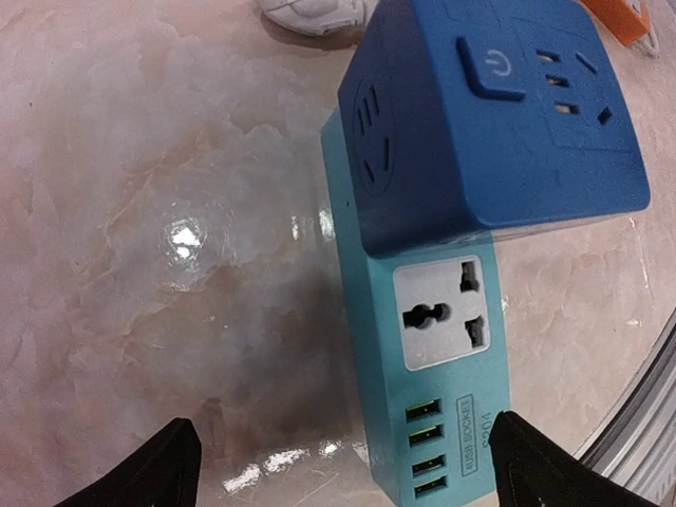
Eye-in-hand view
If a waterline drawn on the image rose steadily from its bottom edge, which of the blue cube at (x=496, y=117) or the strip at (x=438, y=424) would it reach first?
the strip
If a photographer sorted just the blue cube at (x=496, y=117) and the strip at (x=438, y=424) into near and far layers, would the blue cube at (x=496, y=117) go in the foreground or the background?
the foreground
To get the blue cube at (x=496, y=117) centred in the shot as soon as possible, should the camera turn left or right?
right
